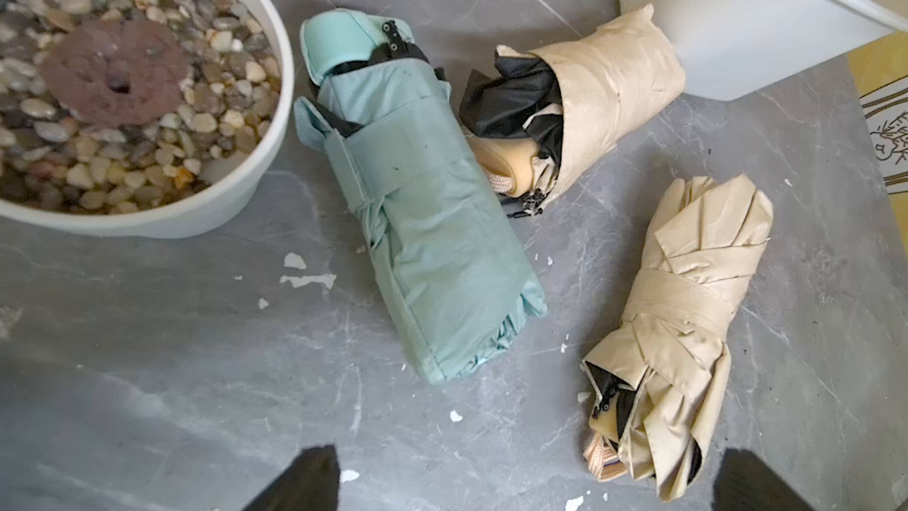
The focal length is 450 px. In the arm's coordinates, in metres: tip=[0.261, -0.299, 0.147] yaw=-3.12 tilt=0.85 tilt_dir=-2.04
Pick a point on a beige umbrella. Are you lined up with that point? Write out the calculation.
Beige umbrella: at (612, 88)
Where the gripper would land if lowered straight down: (385, 402)
Error right in the picture ≈ 0.102 m
Error up in the picture ≈ 0.156 m
Picture right, in the arm's axes = (cos(yaw), sin(yaw)) = (cos(-3.12), sin(-3.12)) = (-1.000, -0.022)
Picture up, in the arm's axes = (-sin(yaw), cos(yaw)) = (0.022, -1.000)
Move = error right · picture right + error up · picture up = 0.102 · (-1.000, -0.022) + 0.156 · (0.022, -1.000) = (-0.099, -0.158) m
New position = tip + move = (0.261, -0.299) + (-0.099, -0.158) = (0.162, -0.457) m
Length of the move = √((-0.099)² + (-0.158)²) = 0.186 m
Lined up (within 0.02 m)? 0.186 ≥ 0.02, so no
